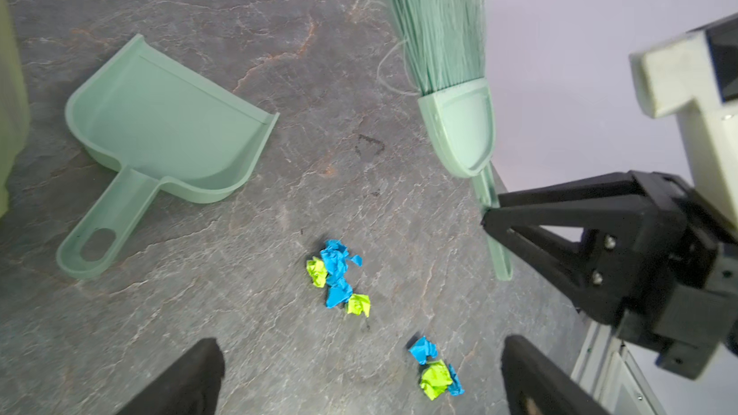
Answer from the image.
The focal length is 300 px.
Left or right: where is the pale green dustpan at pixel (168,139) relative to the jaws? Tell me briefly.
=> Left!
How far does the arm still need to advance before the fingertips are even with the pale green dustpan at pixel (168,139)? Use centimetres. Tell me briefly.
=> Around 20.7 centimeters forward.
